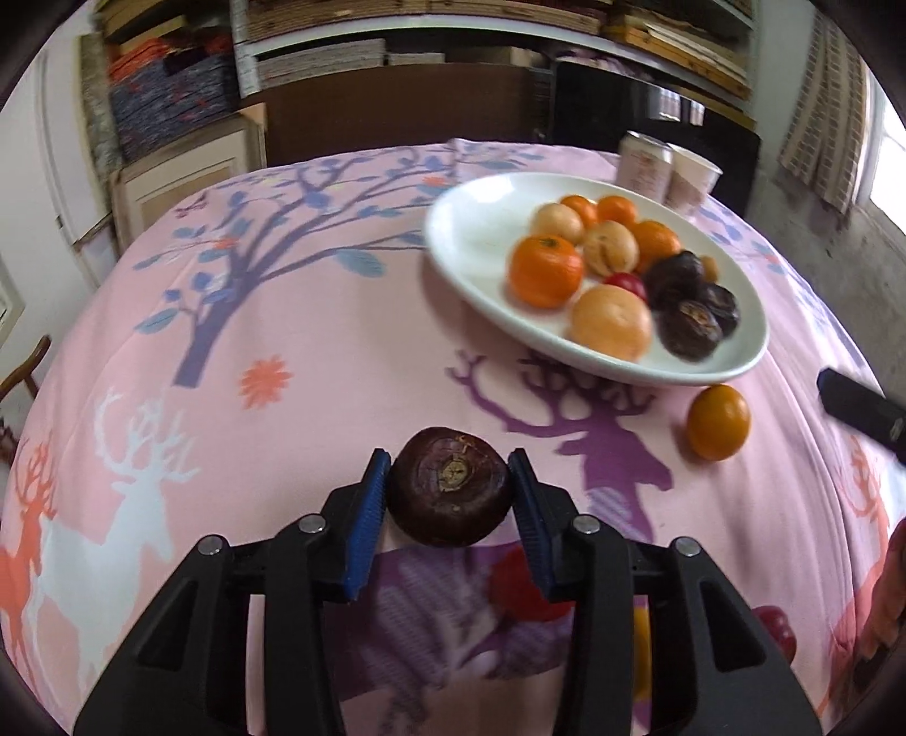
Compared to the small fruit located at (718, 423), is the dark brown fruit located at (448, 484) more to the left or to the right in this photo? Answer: left
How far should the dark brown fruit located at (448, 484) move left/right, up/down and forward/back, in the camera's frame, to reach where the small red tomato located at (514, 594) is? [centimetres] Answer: right: 2.3 cm, down: 4.3 cm, forward: 0.0 cm
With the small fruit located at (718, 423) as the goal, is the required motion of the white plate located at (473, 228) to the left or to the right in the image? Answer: right
